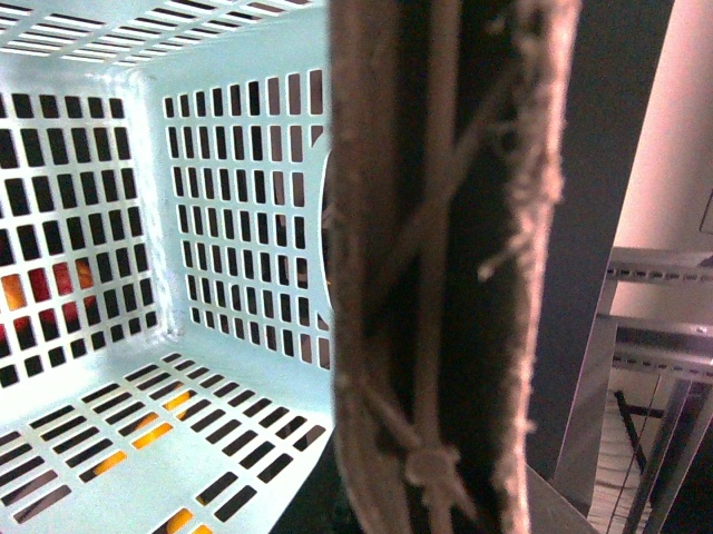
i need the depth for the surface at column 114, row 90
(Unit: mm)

295 mm.

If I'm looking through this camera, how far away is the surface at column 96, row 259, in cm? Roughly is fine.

31 cm.

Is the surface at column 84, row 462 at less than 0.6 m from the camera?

Yes.

